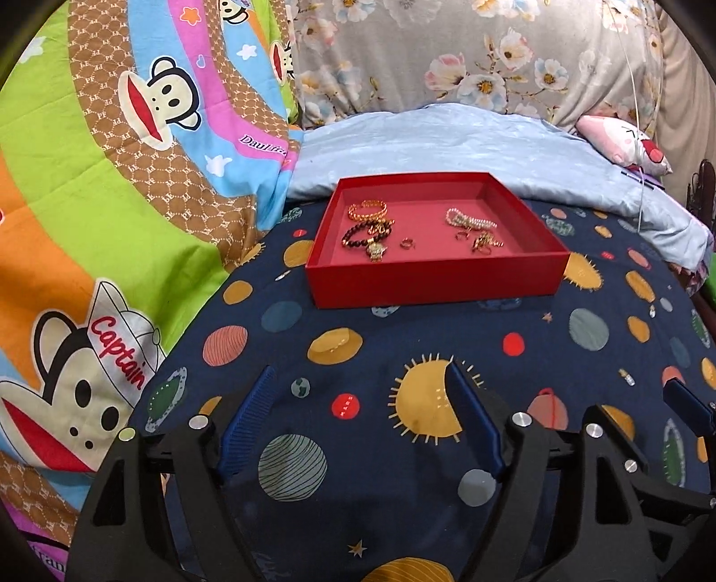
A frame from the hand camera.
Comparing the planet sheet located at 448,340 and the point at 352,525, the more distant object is the planet sheet located at 448,340.
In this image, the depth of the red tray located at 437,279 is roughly 8.7 inches.
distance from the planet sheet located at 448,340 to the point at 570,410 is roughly 4.6 inches
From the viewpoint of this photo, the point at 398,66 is 32.7 inches away.
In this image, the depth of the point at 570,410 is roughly 5.6 inches.
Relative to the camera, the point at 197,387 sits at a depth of 7.8 inches.
